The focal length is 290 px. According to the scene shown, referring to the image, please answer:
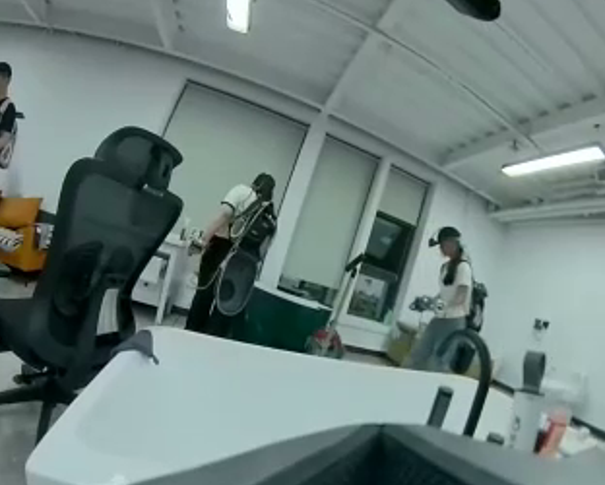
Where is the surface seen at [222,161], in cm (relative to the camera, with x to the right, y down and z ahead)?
(-89.5, -88.6, 326.3)

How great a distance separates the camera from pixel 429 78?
2.339 metres

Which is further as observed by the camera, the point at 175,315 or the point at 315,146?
the point at 315,146

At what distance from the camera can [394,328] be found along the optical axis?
338.0 cm

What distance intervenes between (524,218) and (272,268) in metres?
3.402

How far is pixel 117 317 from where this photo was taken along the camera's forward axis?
944 mm

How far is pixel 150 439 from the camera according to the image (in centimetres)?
40.4

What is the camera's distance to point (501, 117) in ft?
6.754

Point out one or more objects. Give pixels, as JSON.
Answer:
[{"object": "office chair", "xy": [86, 268]}]

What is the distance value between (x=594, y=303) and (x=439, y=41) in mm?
3088

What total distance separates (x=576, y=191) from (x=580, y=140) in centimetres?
84.5

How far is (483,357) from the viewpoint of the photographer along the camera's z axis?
451 millimetres

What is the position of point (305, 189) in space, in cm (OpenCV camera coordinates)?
(2.5, -60.2, 332.9)

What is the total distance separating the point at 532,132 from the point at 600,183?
94.6 centimetres

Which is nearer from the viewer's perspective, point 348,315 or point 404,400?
point 404,400

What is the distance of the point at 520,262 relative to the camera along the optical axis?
3.315 meters

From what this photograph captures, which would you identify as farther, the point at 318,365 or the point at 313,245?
the point at 313,245

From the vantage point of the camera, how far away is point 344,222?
11.579ft
